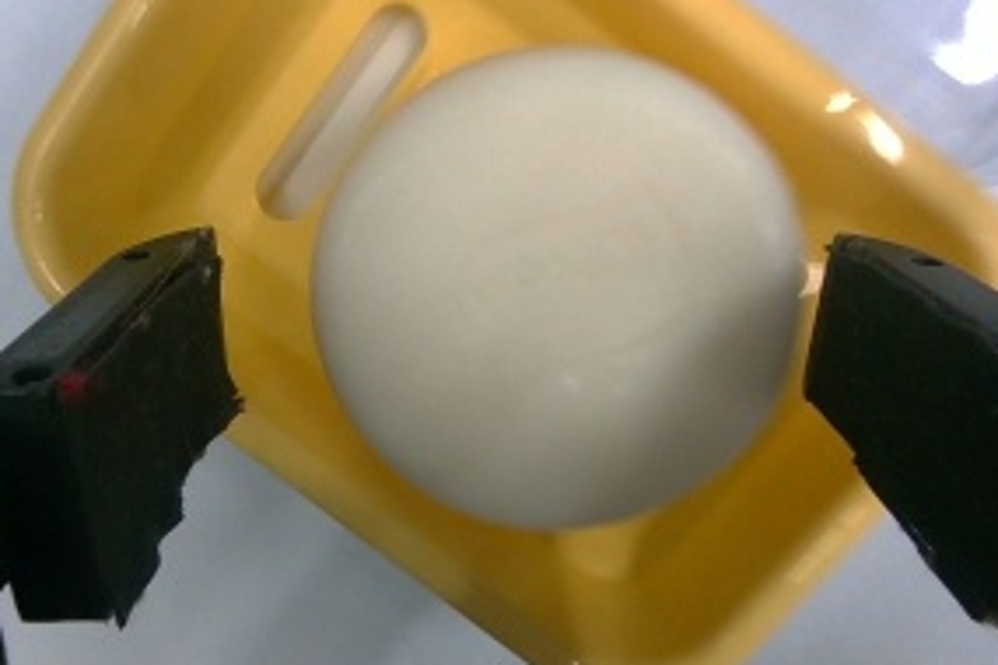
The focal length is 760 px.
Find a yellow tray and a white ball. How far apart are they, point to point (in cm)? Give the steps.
Yellow tray: pixel (120, 113), depth ≈ 12.3 cm
White ball: pixel (558, 285), depth ≈ 10.3 cm
Difference in the image plane ≈ 7.3 cm
Depth difference = 12.3 − 10.3 = 2.0 cm
Distance = √(difference in the image plane² + depth difference²) = √(7.3² + 2.0²) = 7.6 cm
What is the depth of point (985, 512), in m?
0.07
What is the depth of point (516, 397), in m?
0.10
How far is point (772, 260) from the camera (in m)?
0.10
